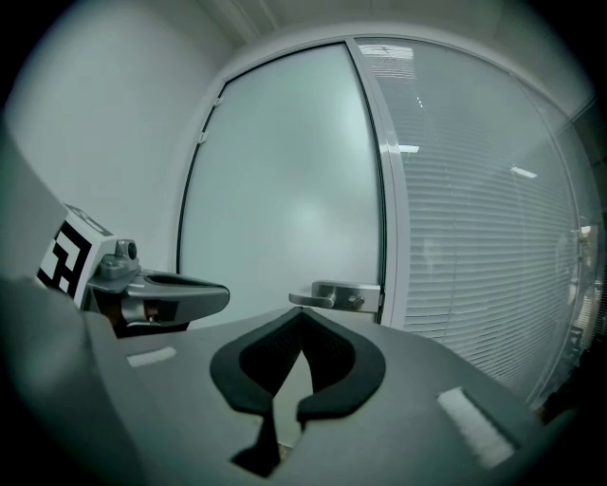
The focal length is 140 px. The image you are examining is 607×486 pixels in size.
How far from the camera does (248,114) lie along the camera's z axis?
19.39 inches

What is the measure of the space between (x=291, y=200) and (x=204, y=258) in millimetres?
422

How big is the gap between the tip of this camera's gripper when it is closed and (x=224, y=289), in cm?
8.8

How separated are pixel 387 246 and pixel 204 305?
0.34m

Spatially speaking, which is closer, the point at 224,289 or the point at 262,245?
the point at 224,289

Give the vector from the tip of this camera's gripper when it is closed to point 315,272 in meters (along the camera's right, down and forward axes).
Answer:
(0.036, 0.031, 0.260)

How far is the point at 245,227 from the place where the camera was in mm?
447

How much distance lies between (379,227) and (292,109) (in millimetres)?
518

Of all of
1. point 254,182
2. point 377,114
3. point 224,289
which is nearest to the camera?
point 224,289

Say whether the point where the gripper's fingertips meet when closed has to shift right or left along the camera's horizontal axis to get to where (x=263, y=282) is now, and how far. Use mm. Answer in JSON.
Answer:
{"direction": "left", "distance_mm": 117}

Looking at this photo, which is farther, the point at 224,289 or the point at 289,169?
the point at 289,169

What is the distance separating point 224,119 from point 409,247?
948 mm

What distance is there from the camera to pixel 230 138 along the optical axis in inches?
20.13

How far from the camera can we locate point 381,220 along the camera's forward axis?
31.6 centimetres

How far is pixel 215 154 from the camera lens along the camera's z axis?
1.745 ft

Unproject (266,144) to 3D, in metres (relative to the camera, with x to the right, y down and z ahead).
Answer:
(-0.136, -0.341, 0.445)

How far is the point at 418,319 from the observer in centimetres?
25.4

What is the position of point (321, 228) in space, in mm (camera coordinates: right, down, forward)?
(46, -32, 367)

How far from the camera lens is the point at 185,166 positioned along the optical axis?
1.896 feet

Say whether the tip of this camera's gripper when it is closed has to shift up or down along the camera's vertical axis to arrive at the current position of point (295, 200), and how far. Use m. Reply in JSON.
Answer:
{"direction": "up", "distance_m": 0.166}

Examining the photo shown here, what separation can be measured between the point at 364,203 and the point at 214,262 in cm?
53.7

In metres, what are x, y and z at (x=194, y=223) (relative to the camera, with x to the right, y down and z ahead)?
(-0.476, -0.075, 0.534)

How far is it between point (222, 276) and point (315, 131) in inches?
23.07

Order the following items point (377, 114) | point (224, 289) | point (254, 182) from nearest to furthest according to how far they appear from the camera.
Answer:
point (224, 289) → point (377, 114) → point (254, 182)

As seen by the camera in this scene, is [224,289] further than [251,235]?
No

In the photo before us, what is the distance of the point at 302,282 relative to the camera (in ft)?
1.23

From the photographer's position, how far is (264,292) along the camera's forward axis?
0.41 metres
